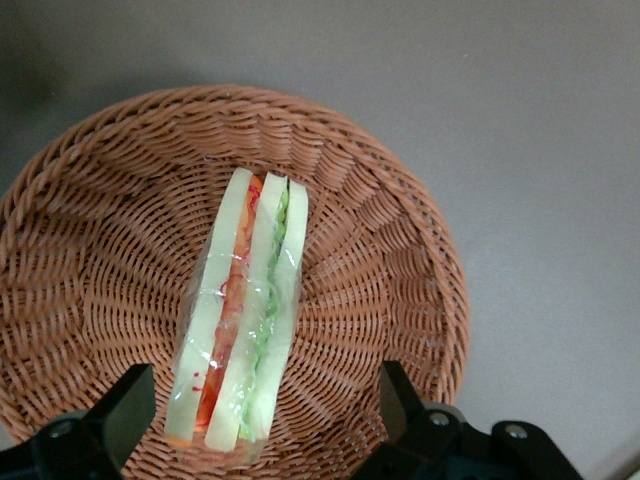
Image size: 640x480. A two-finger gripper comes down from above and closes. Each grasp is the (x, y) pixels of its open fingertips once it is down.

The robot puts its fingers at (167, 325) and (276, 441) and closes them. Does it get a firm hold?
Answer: Yes

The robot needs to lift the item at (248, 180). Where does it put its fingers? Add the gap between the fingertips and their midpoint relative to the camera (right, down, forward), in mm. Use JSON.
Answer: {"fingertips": [[172, 331], [307, 354]], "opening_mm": 65, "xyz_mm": [-40, 47, 186]}

